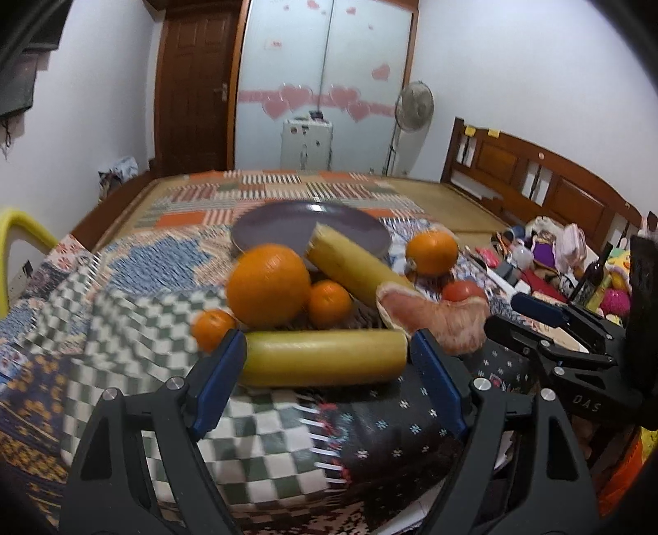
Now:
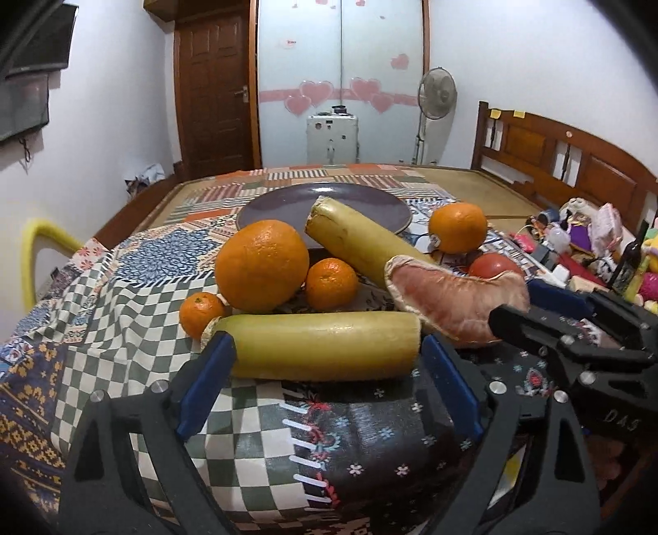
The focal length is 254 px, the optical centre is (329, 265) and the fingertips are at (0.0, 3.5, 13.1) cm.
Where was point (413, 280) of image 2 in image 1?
[400, 304]
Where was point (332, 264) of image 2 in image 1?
[329, 287]
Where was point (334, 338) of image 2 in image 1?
[338, 352]
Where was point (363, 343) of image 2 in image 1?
[362, 355]
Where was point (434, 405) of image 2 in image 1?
[419, 402]
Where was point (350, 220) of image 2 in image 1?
[347, 250]
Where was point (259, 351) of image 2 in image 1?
[275, 363]
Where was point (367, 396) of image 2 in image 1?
[364, 397]
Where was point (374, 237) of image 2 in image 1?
[367, 265]
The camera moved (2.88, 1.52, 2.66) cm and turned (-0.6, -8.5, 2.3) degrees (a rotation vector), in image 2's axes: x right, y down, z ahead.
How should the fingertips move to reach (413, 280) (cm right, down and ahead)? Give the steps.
In image 1: (400, 304)
Lens distortion: small
Corrected for the turn = (400, 304) rotated by (0.6, 8.5, -2.3) degrees = (444, 300)
Shift in x = 444 - 413 = 31 px
Pixels from centre = 444 - 329 = 115 px
Depth = (focal length * move right - pixels from centre * move ahead) / shift = (254 * 2.88 - 115 * 2.66) / 31 = (731.52 - 305.9) / 31 = 425.62 / 31 = 13.7 cm
Right of the camera: about 4.7 cm
Down from the camera: about 0.8 cm
From the fingertips = (right, down, depth) - fingertips = (4.7, 0.8, 13.7) - (0.0, 3.5, 13.1) = (4.7, -2.7, 0.6) cm
Would the fingertips close on that exact spot? no
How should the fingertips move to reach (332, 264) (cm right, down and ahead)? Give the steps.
In image 1: (329, 287)
Lens distortion: small
Corrected for the turn = (329, 287) rotated by (0.6, 8.5, -2.3) degrees = (368, 284)
Shift in x = 368 - 332 = 36 px
Pixels from centre = 368 - 329 = 39 px
Depth = (focal length * move right - pixels from centre * move ahead) / shift = (254 * 2.88 - 39 * 2.66) / 36 = (731.52 - 103.74) / 36 = 627.78 / 36 = 17.4 cm
Right of the camera = (x - centre x) * depth / focal length = (332 - 329) * 17.4 / 254 = 0.2 cm
Down from the camera = (y - centre y) * depth / focal length = (264 - 265) * 17.4 / 254 = -0.1 cm
From the fingertips = (right, down, depth) - fingertips = (0.2, -0.1, 17.4) - (0.0, 3.5, 13.1) = (0.2, -3.6, 4.3) cm
Would the fingertips close on that exact spot? no
